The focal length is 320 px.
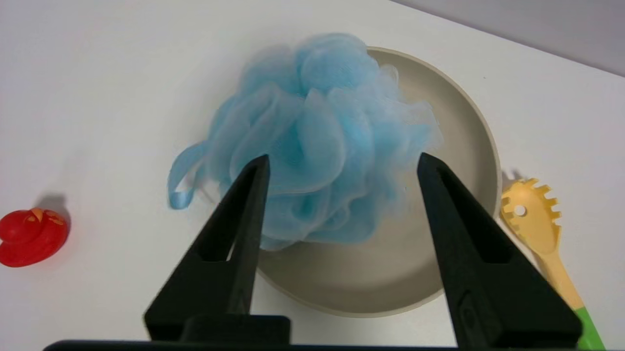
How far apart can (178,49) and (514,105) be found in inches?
13.53

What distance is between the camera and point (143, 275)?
275 millimetres

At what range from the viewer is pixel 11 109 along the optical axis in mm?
325

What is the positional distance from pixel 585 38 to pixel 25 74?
1.802 feet

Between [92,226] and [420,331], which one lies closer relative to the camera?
[420,331]

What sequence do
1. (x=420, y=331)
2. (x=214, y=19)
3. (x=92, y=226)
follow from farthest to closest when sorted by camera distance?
(x=214, y=19) > (x=92, y=226) > (x=420, y=331)

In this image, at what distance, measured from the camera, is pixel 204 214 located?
0.943 feet

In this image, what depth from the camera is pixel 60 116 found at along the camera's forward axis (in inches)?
12.63

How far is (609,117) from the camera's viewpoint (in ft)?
0.97

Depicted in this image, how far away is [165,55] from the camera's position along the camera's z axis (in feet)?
1.09

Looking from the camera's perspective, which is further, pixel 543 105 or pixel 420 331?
pixel 543 105

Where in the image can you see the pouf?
[317,141]

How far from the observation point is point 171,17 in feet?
1.13

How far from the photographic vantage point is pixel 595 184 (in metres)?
0.28

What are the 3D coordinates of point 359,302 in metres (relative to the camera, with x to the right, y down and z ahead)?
(0.035, 0.096, 0.248)

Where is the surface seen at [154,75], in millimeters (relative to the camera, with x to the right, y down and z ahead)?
(-166, -108, 328)

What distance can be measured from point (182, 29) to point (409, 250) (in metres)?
0.32

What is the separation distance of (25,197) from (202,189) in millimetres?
173
